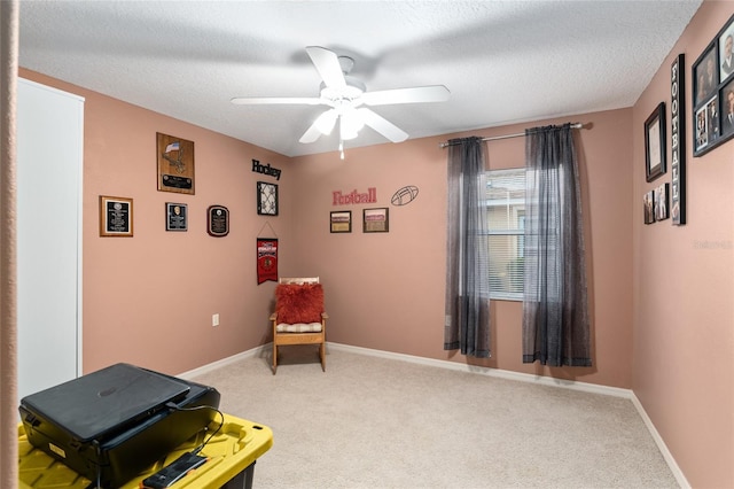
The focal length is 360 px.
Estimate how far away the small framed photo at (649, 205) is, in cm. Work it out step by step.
Endpoints: (649, 190), (649, 224)
Actual size ≈ 23.8 cm
Size in pixels = 224 - 190 = 34 px
Distance from the camera = focal length * actual size / size in pixels = 360 * 23.8 / 34 = 252.0 cm
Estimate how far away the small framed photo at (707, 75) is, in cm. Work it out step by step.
Endpoints: (714, 42), (694, 108)
Actual size ≈ 32.4 cm
Size in pixels = sqrt((714 - 694)^2 + (108 - 42)^2) = 69 px
Distance from the camera = focal length * actual size / size in pixels = 360 * 32.4 / 69 = 169.0 cm
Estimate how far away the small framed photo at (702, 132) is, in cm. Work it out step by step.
Endpoints: (701, 107), (701, 151)
Actual size ≈ 21.3 cm
Size in pixels = 151 - 107 = 44 px
Distance from the camera = focal length * actual size / size in pixels = 360 * 21.3 / 44 = 174.3 cm
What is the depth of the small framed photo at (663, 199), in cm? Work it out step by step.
Endpoints: (661, 184), (661, 220)
Actual size ≈ 23.4 cm
Size in pixels = 220 - 184 = 36 px
Distance from the camera = focal length * actual size / size in pixels = 360 * 23.4 / 36 = 234.0 cm
